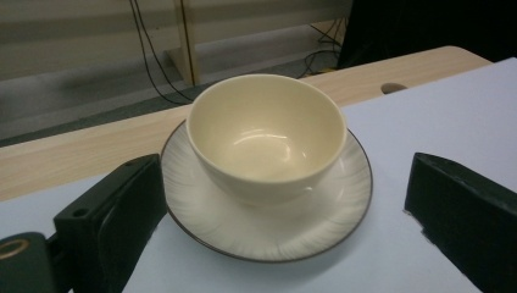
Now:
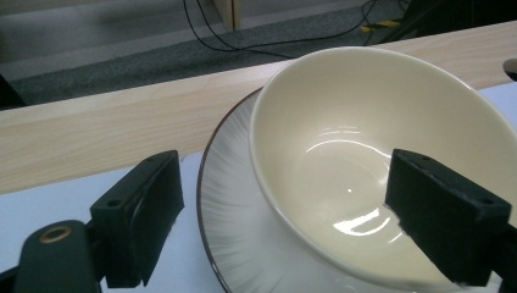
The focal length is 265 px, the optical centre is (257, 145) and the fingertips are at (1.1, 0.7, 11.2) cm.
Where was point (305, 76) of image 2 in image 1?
[221, 96]
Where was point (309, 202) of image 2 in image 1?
[240, 172]
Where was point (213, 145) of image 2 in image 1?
[169, 146]
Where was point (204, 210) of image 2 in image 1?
[165, 185]
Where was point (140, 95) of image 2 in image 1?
[112, 128]
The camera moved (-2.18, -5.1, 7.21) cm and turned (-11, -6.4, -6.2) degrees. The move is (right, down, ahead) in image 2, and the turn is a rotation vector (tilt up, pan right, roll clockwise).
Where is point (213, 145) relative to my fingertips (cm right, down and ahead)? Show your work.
Same point in image 1: (169, 146)
Lens distortion: small
With the camera's turn undone = (169, 146) rotated by (11, 6.4, 6.2) degrees = (203, 87)
Disparity in y = 87 - 145 = -58 px
Pixels from centre = 87 - 145 = -58 px
Depth = (focal length * move down - pixels from centre * move ahead) / disparity = (265 * (-5.1) - (-58) * 7.21) / (-58) = (-1351.5 - (-418.18)) / (-58) = -933.32 / (-58) = 16.1 cm
Right of the camera = (x - centre x) * depth / focal length = (213 - 257) * 16.1 / 265 = -2.7 cm
Down from the camera = (y - centre y) * depth / focal length = (145 - 145) * 16.1 / 265 = 0.0 cm
From the fingertips = (right, down, depth) - fingertips = (-2.7, 0.0, 16.1) - (1.1, 0.7, 11.2) = (-3.8, -0.7, 4.9) cm
Is that point where the fingertips would close? no
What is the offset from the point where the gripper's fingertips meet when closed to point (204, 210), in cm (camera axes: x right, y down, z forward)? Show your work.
Same point in image 1: (165, 185)
Lens distortion: small
With the camera's turn undone = (165, 185) rotated by (11, 6.4, 6.2) degrees = (197, 125)
Disparity in y = 125 - 210 = -85 px
Pixels from centre = 125 - 145 = -20 px
Depth = (focal length * move down - pixels from centre * move ahead) / disparity = (265 * (-5.1) - (-20) * 7.21) / (-85) = (-1351.5 - (-144.2)) / (-85) = -1207.3 / (-85) = 14.2 cm
Right of the camera = (x - centre x) * depth / focal length = (204 - 257) * 14.2 / 265 = -2.8 cm
Down from the camera = (y - centre y) * depth / focal length = (210 - 145) * 14.2 / 265 = 3.5 cm
From the fingertips = (right, down, depth) - fingertips = (-2.8, 3.5, 14.2) - (1.1, 0.7, 11.2) = (-3.9, 2.8, 3.0) cm
Is that point where the fingertips would close? no
